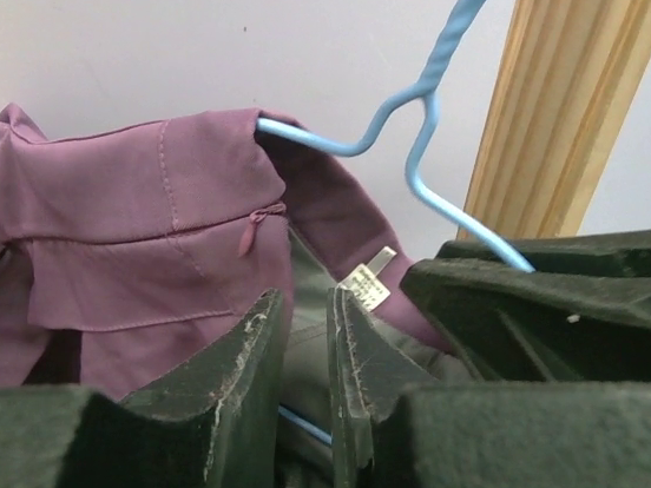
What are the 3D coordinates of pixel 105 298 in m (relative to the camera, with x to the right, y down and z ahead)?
(-0.092, 0.023, 0.214)

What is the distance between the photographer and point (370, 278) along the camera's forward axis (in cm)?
22.5

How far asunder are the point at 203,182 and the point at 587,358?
0.139 m

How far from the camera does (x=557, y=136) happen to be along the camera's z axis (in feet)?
0.582

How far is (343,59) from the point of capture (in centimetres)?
30.9

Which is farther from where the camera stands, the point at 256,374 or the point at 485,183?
the point at 485,183

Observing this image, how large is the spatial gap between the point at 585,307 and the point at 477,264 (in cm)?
4.1

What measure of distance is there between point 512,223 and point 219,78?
0.584ft

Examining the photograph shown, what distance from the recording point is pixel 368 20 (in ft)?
0.981

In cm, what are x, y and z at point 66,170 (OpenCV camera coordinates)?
(-10.2, -2.9, 20.2)

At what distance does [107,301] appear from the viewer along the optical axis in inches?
8.43

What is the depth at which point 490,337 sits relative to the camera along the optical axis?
0.480 feet

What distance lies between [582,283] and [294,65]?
0.224 m

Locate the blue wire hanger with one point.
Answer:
[435, 65]

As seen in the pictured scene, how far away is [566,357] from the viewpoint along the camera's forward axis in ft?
0.425

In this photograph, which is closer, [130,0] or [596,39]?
[596,39]

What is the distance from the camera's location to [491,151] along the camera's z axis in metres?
0.206

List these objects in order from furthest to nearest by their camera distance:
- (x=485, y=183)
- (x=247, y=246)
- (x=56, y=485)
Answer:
(x=485, y=183) > (x=247, y=246) > (x=56, y=485)
